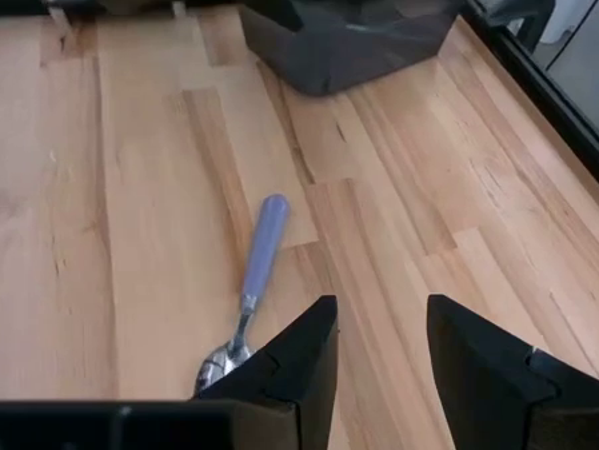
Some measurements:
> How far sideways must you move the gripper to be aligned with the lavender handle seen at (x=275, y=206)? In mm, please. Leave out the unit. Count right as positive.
-63
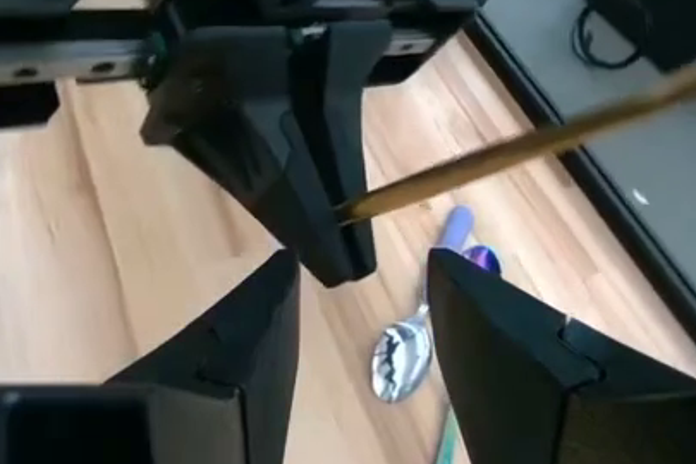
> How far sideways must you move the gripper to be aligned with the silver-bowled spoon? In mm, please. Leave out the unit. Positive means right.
43
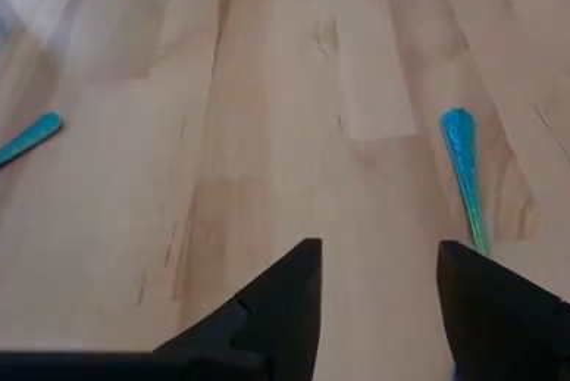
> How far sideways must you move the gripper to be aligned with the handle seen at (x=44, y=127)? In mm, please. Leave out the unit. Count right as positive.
-209
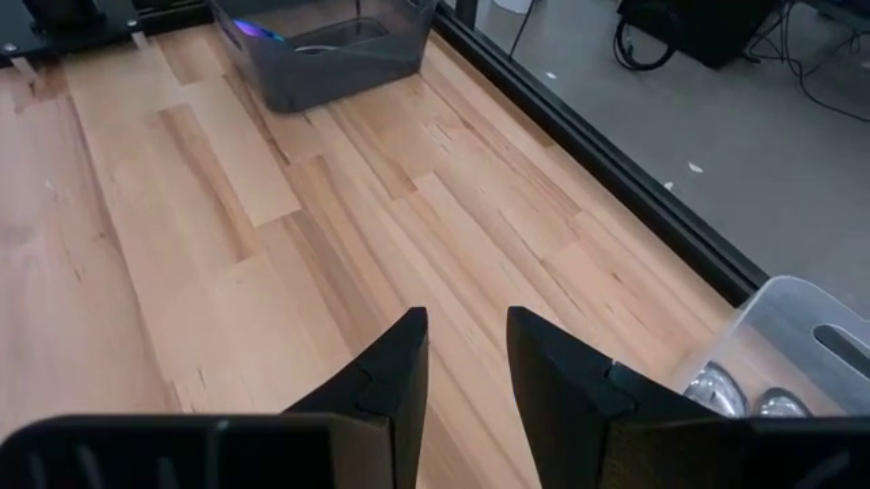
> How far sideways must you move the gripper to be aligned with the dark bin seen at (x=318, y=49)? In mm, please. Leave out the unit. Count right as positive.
-118
